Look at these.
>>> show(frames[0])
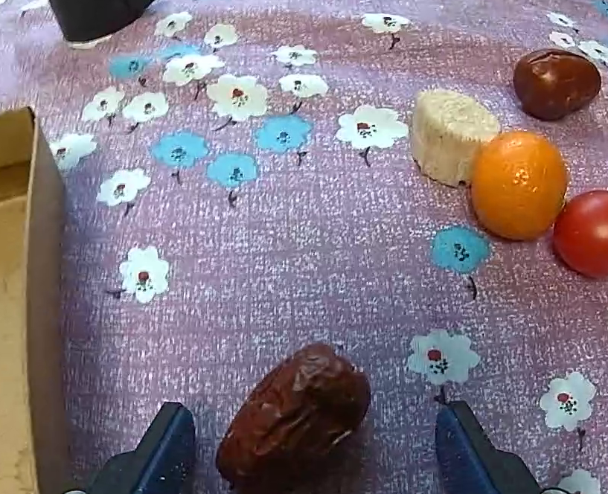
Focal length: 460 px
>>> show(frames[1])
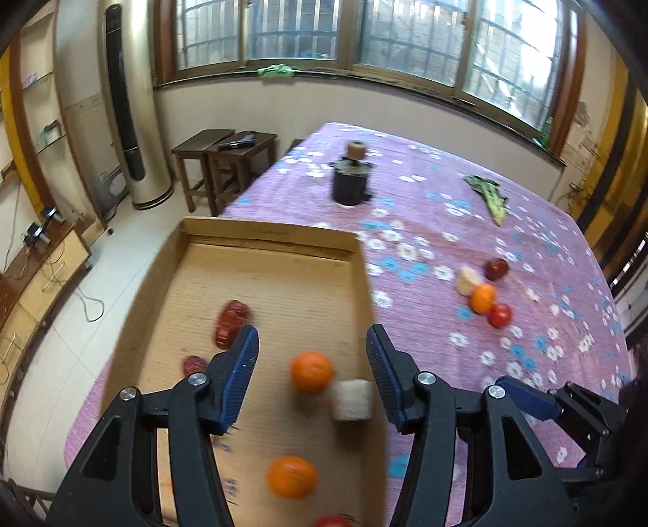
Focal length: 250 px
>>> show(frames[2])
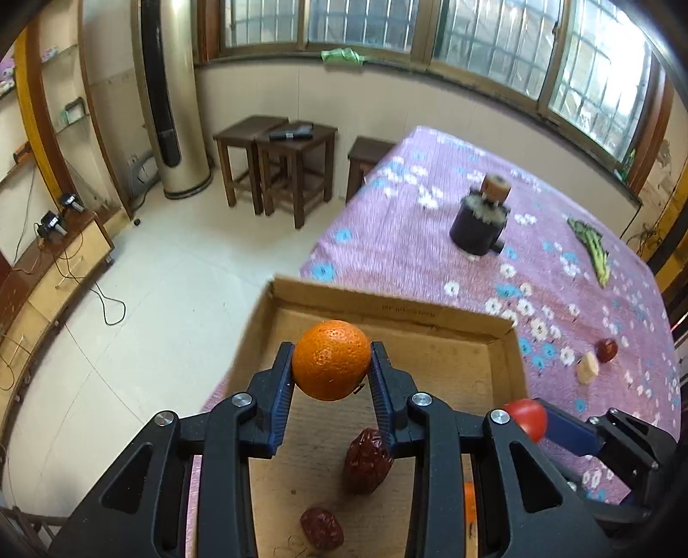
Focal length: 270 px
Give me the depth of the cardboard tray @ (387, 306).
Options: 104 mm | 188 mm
188 mm

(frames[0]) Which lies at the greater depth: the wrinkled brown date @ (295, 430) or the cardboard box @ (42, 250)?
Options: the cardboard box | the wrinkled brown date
the cardboard box

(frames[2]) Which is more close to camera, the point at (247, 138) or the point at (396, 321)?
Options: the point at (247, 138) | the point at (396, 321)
the point at (396, 321)

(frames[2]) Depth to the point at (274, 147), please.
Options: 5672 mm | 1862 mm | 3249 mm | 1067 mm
1067 mm

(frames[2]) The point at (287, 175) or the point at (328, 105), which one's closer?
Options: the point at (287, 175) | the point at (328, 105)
the point at (328, 105)

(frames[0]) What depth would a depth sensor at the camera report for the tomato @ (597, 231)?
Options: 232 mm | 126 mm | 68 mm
126 mm

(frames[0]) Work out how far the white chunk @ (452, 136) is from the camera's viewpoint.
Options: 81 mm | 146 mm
146 mm

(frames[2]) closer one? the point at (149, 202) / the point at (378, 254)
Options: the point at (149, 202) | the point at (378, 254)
the point at (378, 254)

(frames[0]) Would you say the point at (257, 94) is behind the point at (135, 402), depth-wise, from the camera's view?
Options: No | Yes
Yes

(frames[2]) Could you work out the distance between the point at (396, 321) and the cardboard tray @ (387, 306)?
20 mm.

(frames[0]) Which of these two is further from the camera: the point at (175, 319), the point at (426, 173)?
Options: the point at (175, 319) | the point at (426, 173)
the point at (426, 173)

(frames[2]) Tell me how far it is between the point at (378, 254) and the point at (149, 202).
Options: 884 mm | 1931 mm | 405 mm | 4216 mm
1931 mm

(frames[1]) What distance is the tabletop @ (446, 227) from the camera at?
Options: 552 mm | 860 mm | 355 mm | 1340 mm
355 mm

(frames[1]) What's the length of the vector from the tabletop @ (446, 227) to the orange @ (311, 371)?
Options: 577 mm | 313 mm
313 mm

